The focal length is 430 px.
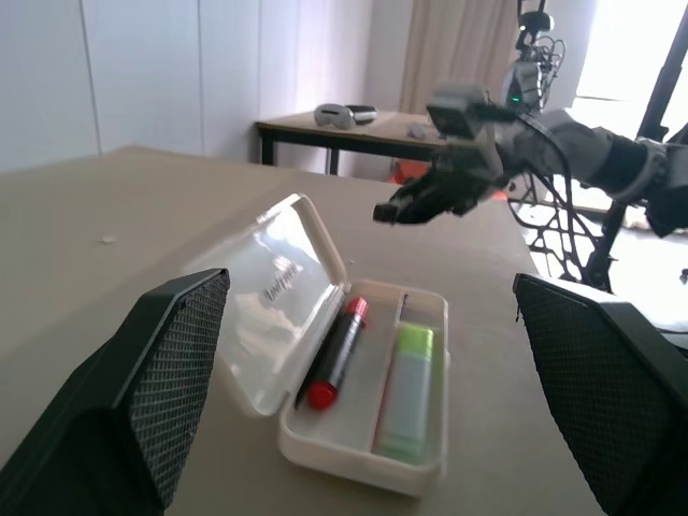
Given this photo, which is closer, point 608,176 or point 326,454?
point 326,454

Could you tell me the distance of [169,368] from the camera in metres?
0.070

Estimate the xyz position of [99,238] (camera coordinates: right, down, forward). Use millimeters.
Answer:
(-266, -23, 458)

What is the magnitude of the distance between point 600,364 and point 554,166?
36.7 centimetres

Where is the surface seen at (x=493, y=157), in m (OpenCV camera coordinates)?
(0.130, -0.089, 0.368)

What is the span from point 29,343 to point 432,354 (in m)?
0.279

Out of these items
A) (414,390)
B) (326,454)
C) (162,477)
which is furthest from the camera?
(414,390)

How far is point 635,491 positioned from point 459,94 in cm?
32.3

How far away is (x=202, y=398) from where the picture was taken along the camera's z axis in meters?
0.085

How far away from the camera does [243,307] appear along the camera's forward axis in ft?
0.741

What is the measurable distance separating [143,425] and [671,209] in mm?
486

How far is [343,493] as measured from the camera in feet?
0.663

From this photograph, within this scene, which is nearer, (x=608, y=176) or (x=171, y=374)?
(x=171, y=374)

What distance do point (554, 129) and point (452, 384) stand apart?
25.3 centimetres

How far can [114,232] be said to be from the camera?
0.475 metres

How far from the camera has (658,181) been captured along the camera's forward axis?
0.401 m

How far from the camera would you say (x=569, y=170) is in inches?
15.15

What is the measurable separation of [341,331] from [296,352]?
2.10 inches

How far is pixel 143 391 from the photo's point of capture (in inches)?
2.44

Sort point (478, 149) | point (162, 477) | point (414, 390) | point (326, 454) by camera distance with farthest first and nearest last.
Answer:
point (478, 149)
point (414, 390)
point (326, 454)
point (162, 477)

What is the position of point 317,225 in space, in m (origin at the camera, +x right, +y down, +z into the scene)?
(-0.021, -0.028, 0.348)

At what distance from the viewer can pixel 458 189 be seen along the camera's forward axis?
0.384 meters

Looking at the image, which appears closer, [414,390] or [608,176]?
[414,390]
